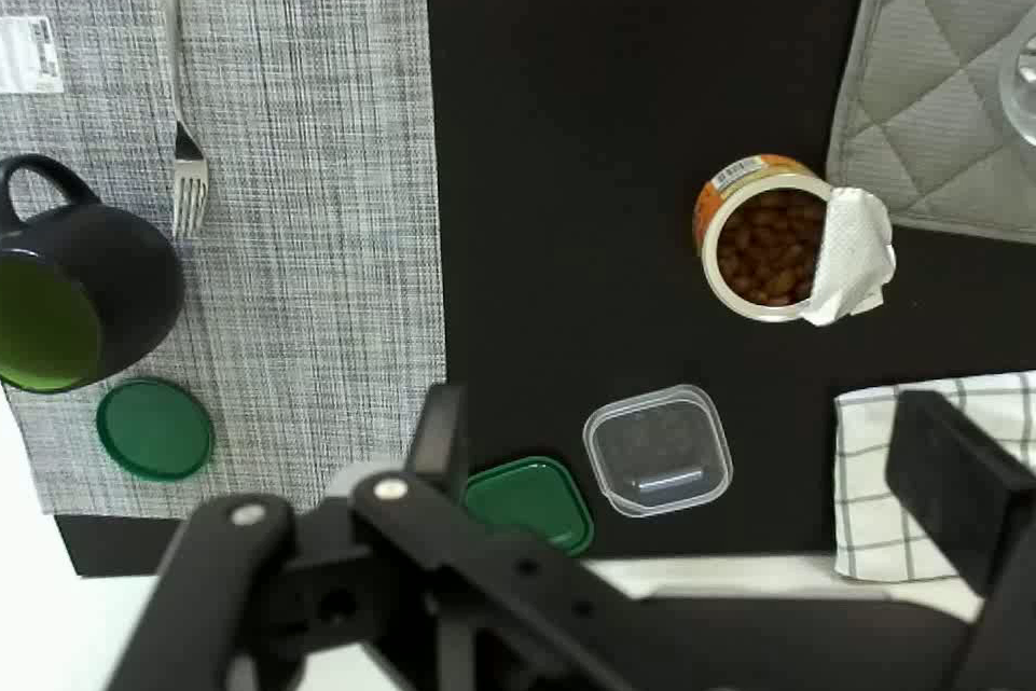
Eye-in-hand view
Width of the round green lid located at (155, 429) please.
8.7 cm
